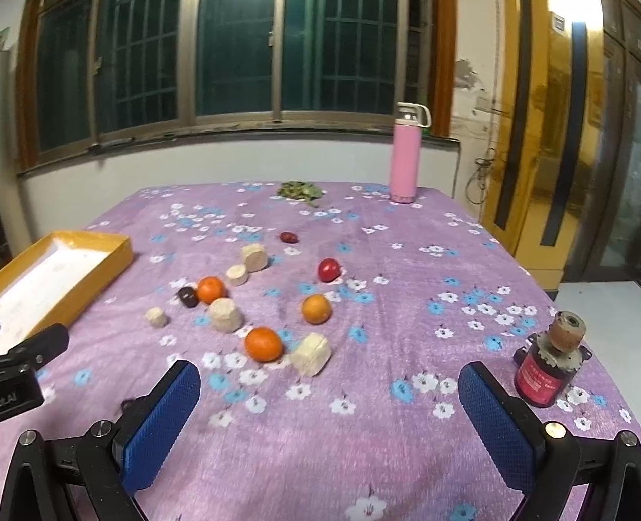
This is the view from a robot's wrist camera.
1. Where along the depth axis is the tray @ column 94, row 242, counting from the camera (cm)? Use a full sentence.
The photo places the tray @ column 94, row 242 at a depth of 44.2 centimeters.
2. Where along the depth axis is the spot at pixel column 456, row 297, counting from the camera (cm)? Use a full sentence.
The photo places the spot at pixel column 456, row 297 at a depth of 37.0 centimeters.
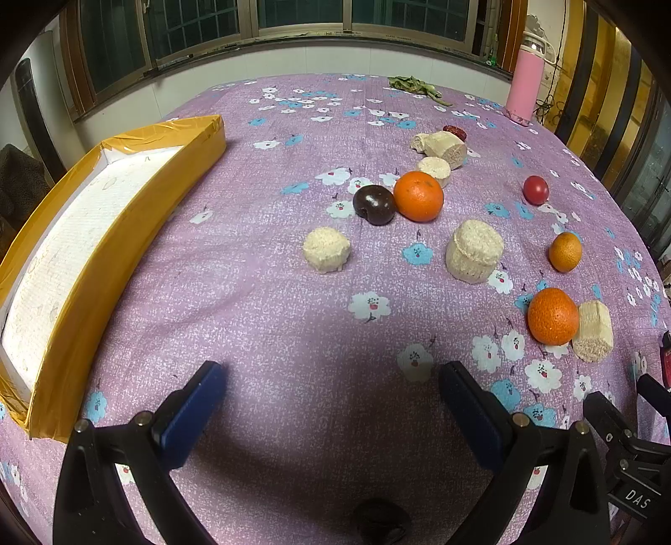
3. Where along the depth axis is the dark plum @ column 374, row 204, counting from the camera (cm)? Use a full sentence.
The photo places the dark plum @ column 374, row 204 at a depth of 15.0 centimeters.
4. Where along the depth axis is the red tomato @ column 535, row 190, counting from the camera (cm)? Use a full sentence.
The photo places the red tomato @ column 535, row 190 at a depth of 17.5 centimeters.
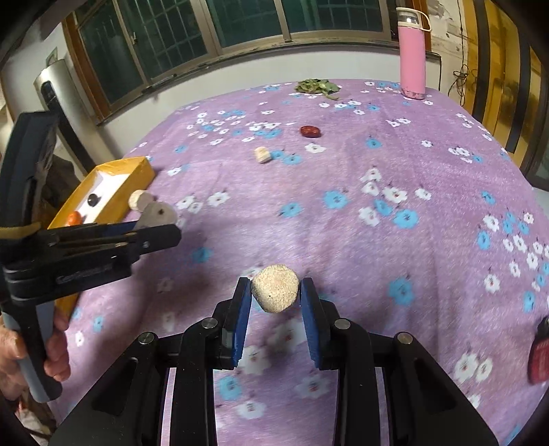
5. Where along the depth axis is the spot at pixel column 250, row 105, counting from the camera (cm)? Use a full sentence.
The photo places the spot at pixel column 250, row 105 at a depth of 43.4 centimeters.
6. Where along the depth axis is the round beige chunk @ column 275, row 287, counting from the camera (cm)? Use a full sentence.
The photo places the round beige chunk @ column 275, row 287 at a depth of 11.5 centimeters.
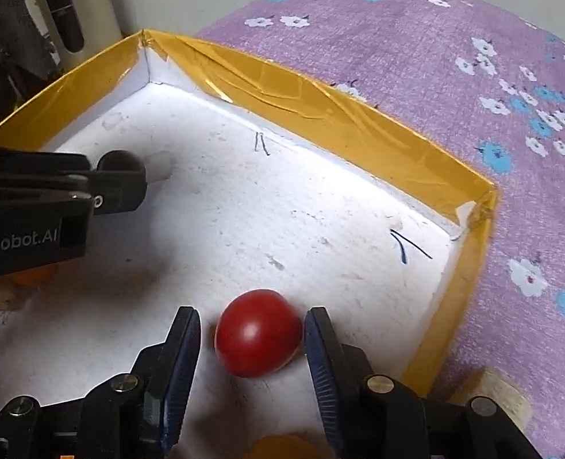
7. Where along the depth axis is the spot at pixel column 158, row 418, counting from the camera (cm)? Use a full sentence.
The photo places the spot at pixel column 158, row 418 at a depth of 6.4 centimeters.
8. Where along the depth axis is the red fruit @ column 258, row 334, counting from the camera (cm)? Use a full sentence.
The photo places the red fruit @ column 258, row 334 at a depth of 10.3 centimeters.
